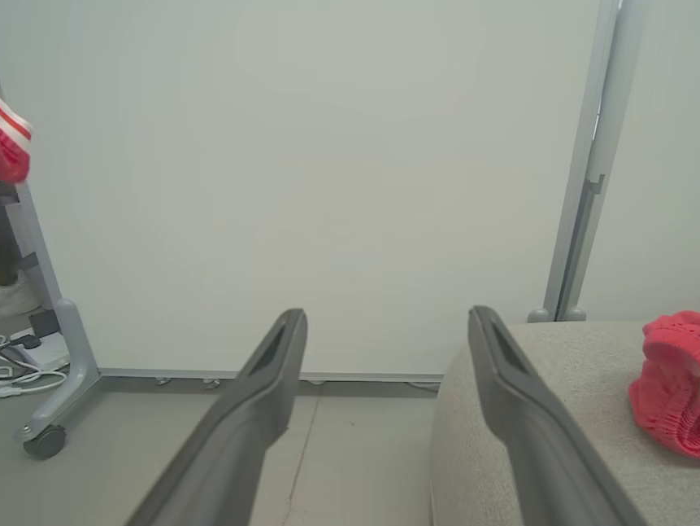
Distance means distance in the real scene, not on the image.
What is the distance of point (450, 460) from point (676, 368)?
0.243m

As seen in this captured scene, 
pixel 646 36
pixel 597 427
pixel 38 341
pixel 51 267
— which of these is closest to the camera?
pixel 597 427

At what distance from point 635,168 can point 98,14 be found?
88.1cm

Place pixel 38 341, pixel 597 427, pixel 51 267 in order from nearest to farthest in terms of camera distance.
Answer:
pixel 597 427
pixel 51 267
pixel 38 341

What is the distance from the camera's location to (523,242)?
2.304 feet

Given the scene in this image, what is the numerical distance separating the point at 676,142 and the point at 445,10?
17.46 inches

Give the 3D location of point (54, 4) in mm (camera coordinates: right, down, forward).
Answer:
(-434, -378, 585)

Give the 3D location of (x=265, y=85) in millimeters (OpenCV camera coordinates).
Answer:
(-130, -273, 617)

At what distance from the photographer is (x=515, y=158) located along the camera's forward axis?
25.29 inches

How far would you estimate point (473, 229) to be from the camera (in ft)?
2.288

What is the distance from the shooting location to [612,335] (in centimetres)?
43.3

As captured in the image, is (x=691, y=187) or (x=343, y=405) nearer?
(x=691, y=187)

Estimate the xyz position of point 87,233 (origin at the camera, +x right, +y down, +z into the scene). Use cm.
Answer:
(-46.7, -5.3, 73.7)

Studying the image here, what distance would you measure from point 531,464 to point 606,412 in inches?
12.76

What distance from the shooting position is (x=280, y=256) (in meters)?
0.738

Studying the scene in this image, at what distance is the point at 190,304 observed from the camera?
2.589ft

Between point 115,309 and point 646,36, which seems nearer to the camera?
point 646,36

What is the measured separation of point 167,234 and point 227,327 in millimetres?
210

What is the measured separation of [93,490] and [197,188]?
52.3cm

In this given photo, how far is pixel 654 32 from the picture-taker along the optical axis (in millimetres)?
554

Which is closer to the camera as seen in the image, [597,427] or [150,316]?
[597,427]

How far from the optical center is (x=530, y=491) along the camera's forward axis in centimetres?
6.7

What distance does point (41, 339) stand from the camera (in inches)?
42.24
